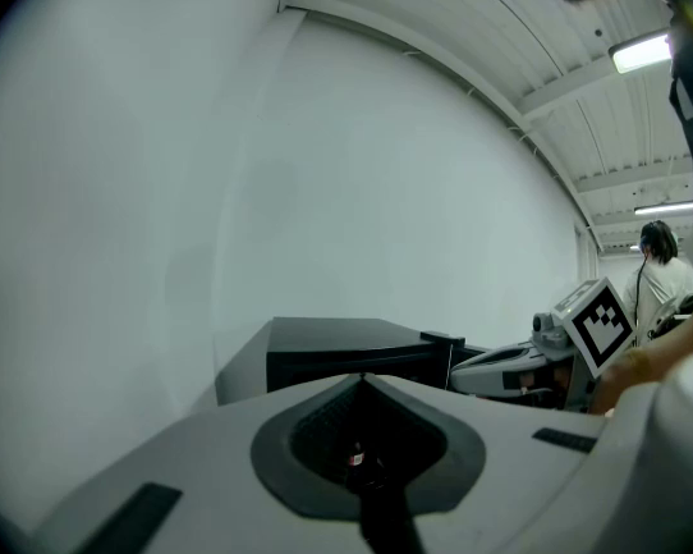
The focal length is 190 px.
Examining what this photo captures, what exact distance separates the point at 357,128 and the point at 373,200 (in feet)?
1.10

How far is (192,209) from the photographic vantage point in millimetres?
468

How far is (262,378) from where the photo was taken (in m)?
0.58

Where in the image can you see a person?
(657, 265)

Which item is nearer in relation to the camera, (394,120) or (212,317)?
(212,317)

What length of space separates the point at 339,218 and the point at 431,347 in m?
0.51

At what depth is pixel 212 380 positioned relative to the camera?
1.528 feet

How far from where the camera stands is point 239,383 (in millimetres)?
550

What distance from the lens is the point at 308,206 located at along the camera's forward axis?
0.64 metres

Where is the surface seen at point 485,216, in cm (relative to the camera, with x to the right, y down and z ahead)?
(79.9, -35.6, 94.0)

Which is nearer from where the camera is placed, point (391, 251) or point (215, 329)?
point (215, 329)

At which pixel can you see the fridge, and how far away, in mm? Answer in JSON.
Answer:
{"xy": [343, 347], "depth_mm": 322}

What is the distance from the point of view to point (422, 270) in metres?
0.78

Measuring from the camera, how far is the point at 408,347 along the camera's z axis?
0.35 metres

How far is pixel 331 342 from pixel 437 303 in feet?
2.07

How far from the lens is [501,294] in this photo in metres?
0.98

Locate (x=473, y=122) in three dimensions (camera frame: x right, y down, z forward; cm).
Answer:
(86.9, -109.7, 97.7)

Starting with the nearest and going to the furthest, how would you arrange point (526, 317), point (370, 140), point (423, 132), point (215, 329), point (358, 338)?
point (358, 338) → point (215, 329) → point (370, 140) → point (423, 132) → point (526, 317)

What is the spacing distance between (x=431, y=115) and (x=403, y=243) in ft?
2.67
